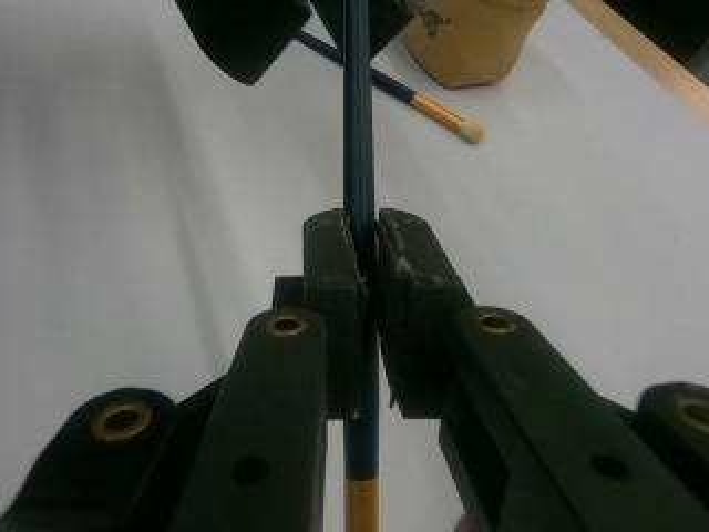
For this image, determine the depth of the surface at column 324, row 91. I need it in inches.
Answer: 11.2in
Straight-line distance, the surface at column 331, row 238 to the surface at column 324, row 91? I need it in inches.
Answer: 8.4in
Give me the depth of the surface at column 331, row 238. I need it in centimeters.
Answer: 9.4cm
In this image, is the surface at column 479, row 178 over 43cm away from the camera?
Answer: no
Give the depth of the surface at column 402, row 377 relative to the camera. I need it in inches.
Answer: 3.2in
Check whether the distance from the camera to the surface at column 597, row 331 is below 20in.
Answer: yes
